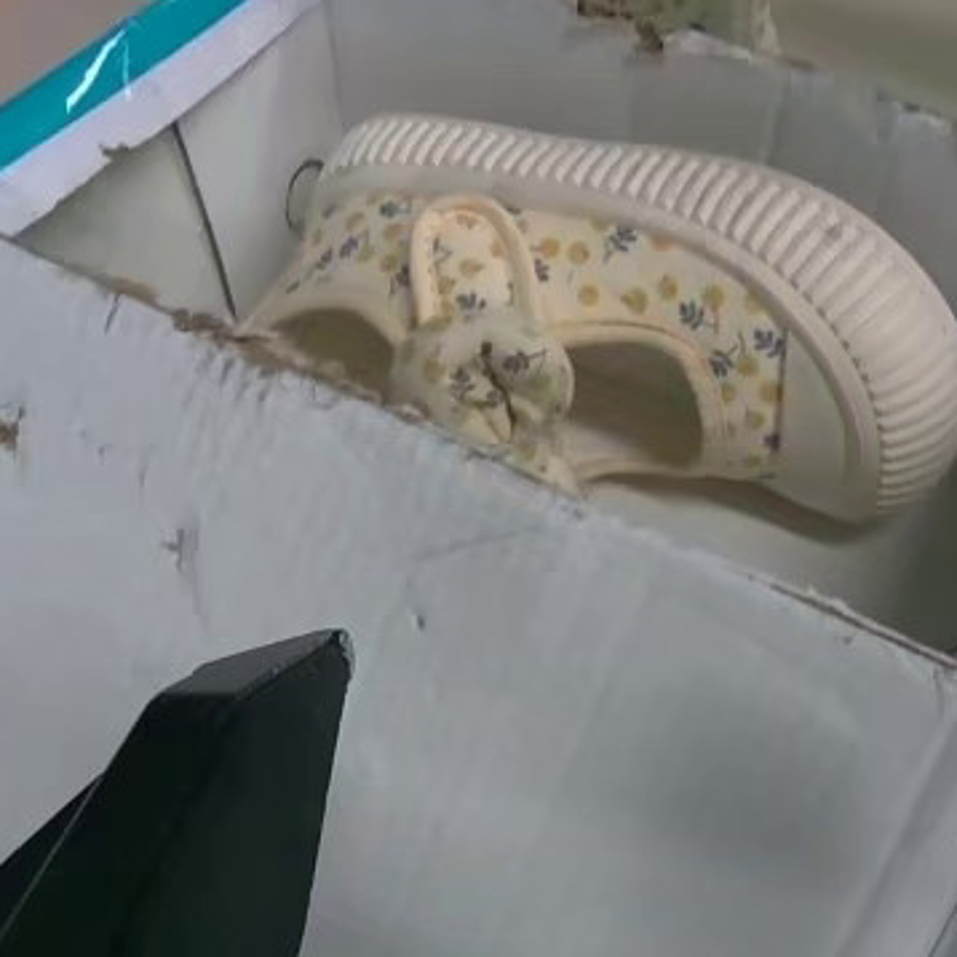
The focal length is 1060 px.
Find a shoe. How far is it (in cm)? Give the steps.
Position in the image: (741, 332)
Edges: (595, 476), (639, 147)
Size in pixels = √((639 - 595)² + (476 - 147)²) = 332 px
Actual size ≈ 7.3 cm
Distance from the camera = focal length × actual size / size in pixels = 1060 × 7.3 / 332 = 23.3 cm
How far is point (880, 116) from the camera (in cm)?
22.4
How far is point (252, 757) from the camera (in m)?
0.08
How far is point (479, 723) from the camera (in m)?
0.15
